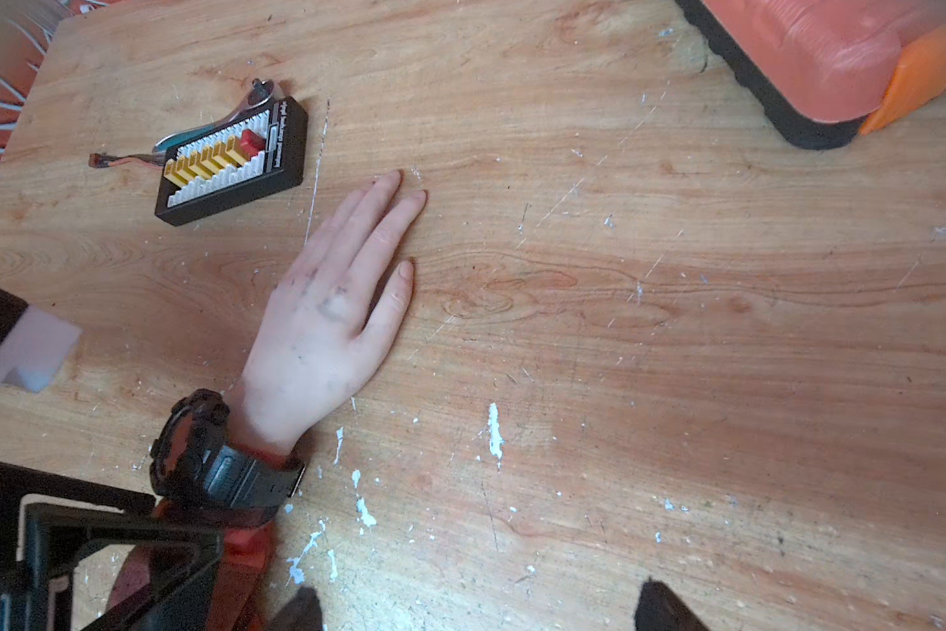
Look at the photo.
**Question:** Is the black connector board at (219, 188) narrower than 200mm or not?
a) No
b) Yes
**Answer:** b

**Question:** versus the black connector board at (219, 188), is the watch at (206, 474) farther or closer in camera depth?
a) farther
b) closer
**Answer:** b

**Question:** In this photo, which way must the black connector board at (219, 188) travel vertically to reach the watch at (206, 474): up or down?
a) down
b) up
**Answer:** a

